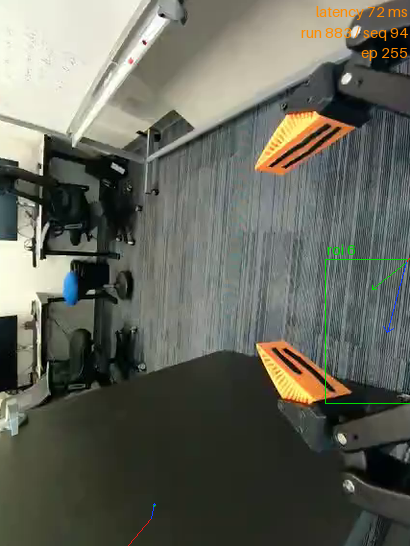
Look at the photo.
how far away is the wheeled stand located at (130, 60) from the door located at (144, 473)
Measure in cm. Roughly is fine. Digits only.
127
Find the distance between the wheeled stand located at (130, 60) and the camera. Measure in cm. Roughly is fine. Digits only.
82
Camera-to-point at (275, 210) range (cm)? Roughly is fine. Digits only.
113
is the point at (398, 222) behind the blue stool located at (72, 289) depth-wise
Nope.
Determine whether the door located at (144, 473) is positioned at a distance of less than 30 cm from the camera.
Nope.
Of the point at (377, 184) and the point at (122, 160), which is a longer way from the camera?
point at (122, 160)
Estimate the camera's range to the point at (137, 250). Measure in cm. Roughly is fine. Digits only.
236
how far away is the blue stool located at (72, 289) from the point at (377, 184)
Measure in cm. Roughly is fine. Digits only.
230
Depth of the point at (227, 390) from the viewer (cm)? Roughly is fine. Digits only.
88
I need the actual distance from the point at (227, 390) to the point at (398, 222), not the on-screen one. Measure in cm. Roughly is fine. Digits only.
86
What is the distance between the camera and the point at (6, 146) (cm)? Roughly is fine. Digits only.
240
